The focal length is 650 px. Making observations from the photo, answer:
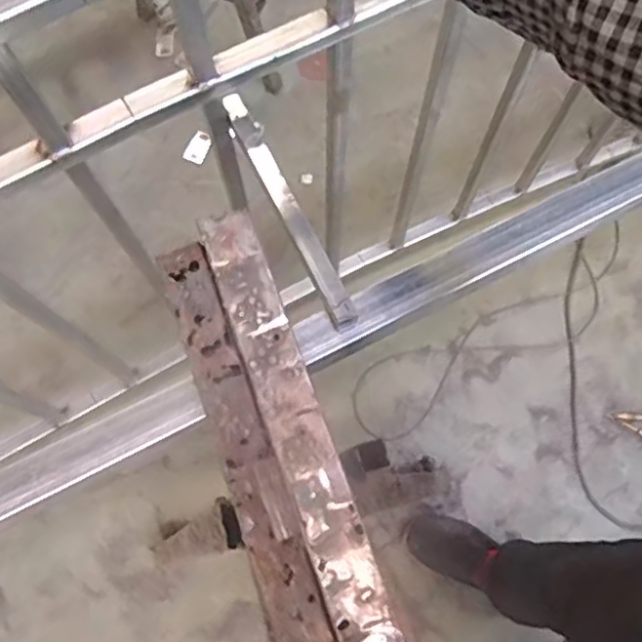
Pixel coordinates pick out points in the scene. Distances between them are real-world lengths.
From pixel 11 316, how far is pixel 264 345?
919 millimetres

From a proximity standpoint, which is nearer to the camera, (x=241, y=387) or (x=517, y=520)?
(x=241, y=387)

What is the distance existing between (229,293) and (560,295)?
976 millimetres

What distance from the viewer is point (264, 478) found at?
494 mm

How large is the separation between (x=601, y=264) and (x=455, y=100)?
0.454 meters

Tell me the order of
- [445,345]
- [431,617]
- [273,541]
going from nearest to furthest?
[273,541]
[431,617]
[445,345]

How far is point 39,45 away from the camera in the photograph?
145.6 centimetres

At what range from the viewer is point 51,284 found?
55.00 inches

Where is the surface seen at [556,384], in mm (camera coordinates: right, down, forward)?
(460, 125, 1274)

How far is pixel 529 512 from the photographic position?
1199mm

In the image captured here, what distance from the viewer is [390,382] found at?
1.274m

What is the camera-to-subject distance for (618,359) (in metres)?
1.300

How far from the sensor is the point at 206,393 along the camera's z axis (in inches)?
20.58

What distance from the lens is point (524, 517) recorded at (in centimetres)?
119.5

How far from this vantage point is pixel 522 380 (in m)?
1.279

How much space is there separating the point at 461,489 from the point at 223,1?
105.3 centimetres

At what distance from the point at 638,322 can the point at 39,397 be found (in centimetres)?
116.5

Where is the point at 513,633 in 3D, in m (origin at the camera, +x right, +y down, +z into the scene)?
(0.334, 0.542, 1.131)

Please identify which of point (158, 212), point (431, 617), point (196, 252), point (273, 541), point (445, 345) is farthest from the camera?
point (158, 212)

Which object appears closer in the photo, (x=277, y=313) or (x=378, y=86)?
(x=277, y=313)

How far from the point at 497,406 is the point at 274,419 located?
0.860 metres

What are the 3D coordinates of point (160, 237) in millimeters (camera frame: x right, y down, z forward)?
(-366, -190, 1487)
